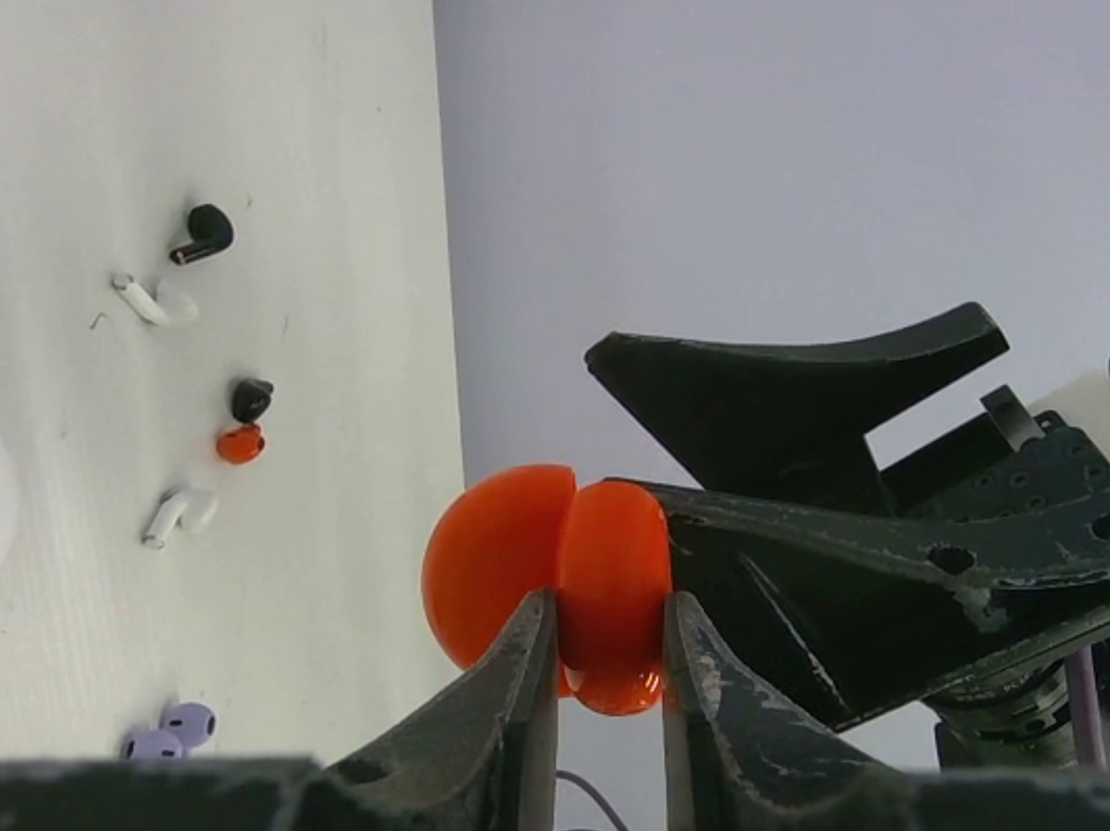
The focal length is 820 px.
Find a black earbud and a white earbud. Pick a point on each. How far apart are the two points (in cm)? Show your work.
Black earbud: pixel (209, 228), depth ~ 29.9 cm
White earbud: pixel (186, 509), depth ~ 28.4 cm
Offset across the image ~ 10.4 cm
Depth offset = 29.9 - 28.4 = 1.5 cm
Total distance = sqrt(offset across the image**2 + depth offset**2) = sqrt(10.4**2 + 1.5**2) = 10.5 cm
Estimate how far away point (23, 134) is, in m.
0.218
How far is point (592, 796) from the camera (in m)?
0.863
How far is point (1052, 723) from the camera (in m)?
0.236
